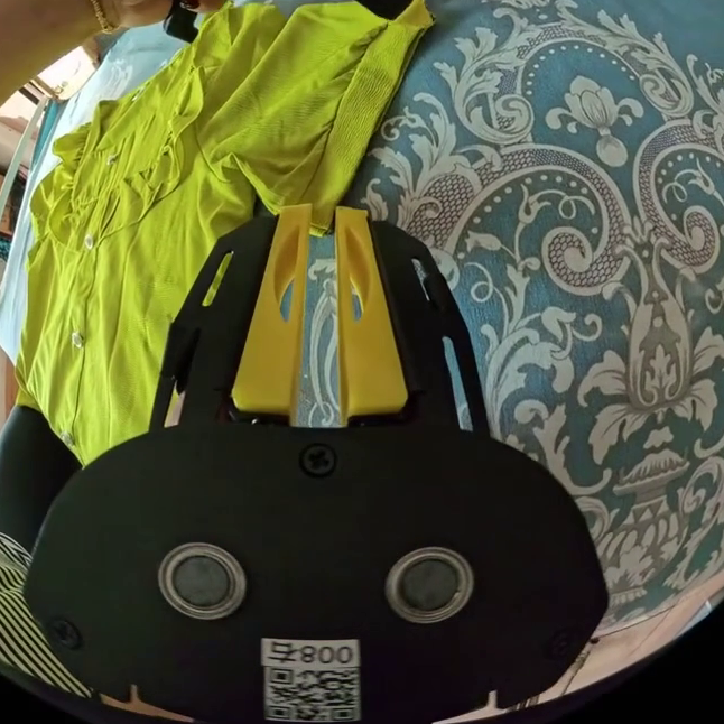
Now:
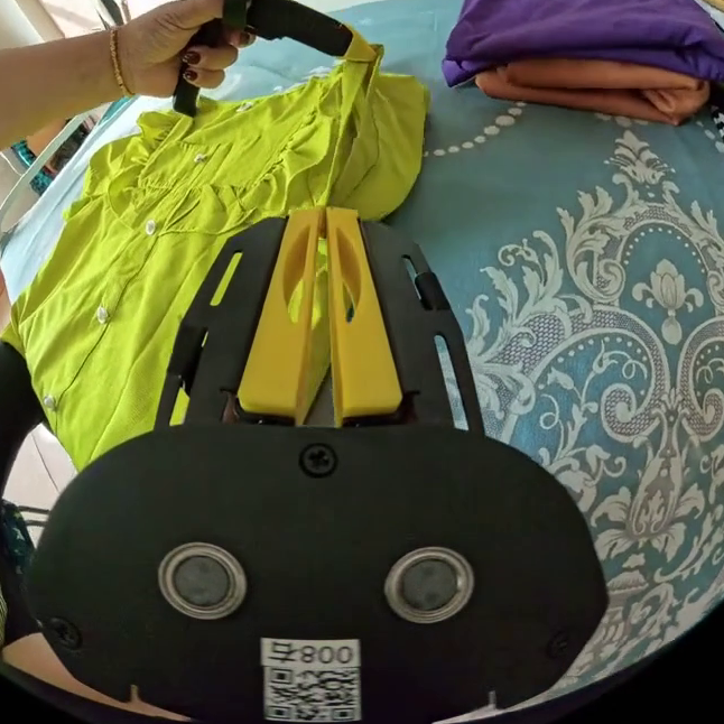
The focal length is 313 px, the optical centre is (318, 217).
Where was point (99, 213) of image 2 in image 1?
[51, 251]
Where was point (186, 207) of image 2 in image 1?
[111, 209]
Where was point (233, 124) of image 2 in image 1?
[132, 114]
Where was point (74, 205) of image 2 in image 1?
[30, 254]
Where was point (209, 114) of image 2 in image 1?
[112, 115]
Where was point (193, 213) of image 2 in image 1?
[117, 212]
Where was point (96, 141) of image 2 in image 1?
[32, 189]
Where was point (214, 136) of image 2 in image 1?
[119, 132]
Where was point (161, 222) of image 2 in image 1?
[96, 233]
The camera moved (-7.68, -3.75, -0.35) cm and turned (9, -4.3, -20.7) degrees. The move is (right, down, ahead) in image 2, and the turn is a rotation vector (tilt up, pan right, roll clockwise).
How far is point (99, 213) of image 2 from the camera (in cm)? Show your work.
Same point in image 1: (51, 251)
Lens distortion: too large to triangulate
Estimated depth ≈ 60.3 cm
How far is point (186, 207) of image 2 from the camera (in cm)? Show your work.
Same point in image 1: (111, 209)
Lens distortion: too large to triangulate
Estimated depth ≈ 46.9 cm
